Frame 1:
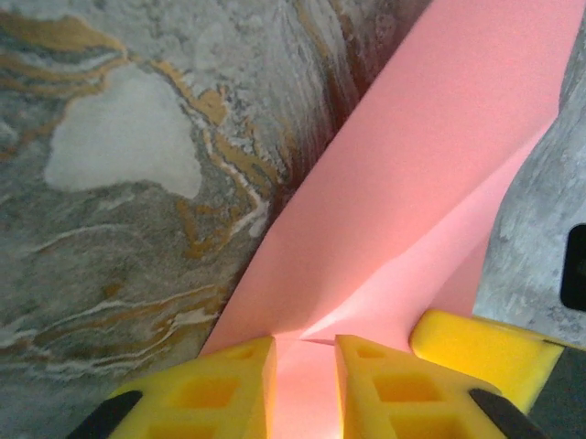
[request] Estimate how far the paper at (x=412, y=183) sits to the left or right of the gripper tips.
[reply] right: 3.1 cm
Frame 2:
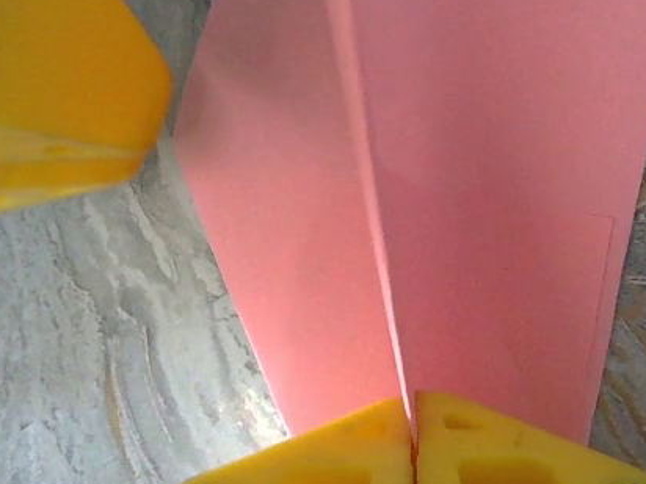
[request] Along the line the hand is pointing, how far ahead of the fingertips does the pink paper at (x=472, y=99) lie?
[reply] 4.0 cm
